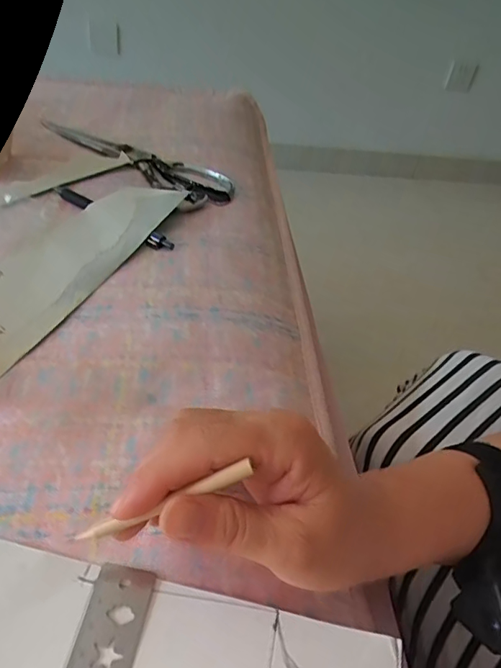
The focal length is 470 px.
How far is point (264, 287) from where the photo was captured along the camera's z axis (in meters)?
0.394

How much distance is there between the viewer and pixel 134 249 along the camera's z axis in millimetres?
404

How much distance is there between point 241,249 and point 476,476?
0.263 meters

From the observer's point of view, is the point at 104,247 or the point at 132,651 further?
the point at 104,247

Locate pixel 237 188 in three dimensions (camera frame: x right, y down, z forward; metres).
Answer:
(-0.014, -0.157, 0.511)

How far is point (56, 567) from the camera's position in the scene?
22.2 centimetres

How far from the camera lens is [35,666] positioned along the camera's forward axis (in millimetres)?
196

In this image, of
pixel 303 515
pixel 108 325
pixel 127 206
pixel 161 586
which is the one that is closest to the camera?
pixel 303 515

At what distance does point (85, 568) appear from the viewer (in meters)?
0.222

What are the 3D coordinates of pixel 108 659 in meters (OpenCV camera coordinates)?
(-0.060, 0.136, 0.198)

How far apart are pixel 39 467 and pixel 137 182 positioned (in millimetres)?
341

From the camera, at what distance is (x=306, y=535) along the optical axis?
7.48 inches

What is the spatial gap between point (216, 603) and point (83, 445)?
11.1 cm

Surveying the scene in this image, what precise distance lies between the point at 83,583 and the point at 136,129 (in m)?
0.537

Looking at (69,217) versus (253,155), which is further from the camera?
(253,155)

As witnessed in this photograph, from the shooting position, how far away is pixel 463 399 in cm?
40.8

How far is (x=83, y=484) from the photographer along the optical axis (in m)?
0.250

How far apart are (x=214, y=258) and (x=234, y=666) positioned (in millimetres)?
290

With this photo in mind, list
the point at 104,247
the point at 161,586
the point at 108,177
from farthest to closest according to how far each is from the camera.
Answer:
1. the point at 108,177
2. the point at 104,247
3. the point at 161,586

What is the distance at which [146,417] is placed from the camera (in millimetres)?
288

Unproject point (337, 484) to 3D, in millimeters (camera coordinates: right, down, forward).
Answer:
(38, 66, 207)

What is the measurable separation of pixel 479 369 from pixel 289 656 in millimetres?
322

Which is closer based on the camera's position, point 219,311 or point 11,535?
point 11,535
